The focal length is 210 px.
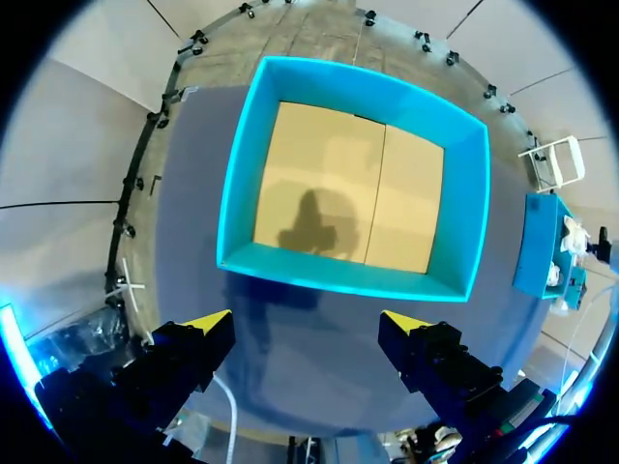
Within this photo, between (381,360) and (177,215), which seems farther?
(381,360)

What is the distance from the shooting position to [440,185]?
35.2 cm

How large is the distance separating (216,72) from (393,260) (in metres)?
1.627

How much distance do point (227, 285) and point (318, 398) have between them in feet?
1.269

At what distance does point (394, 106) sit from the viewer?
0.270 metres

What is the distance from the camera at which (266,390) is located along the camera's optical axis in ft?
1.368

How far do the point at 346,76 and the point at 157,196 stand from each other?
142.1cm

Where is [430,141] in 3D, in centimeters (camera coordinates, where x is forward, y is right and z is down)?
(33.9, 25.9, -20.0)

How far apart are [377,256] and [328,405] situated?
443 mm

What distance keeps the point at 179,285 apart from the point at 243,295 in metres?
0.158

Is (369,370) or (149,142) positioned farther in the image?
(149,142)

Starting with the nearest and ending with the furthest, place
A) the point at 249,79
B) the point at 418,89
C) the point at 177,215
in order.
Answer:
the point at 418,89 → the point at 177,215 → the point at 249,79

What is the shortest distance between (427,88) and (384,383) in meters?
1.761

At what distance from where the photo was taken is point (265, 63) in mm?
205

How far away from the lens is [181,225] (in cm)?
36.8

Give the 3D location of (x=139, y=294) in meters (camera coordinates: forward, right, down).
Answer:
(1.200, -1.369, 0.470)

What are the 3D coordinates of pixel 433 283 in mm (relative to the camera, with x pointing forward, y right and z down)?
(303, 221, 82)

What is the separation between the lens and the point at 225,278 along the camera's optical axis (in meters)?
0.380

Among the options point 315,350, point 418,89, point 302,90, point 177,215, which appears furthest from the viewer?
point 315,350

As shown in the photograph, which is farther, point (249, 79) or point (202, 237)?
point (249, 79)

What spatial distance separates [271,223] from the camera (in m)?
0.363

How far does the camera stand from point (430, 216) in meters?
0.360

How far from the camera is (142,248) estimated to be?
3.803 ft
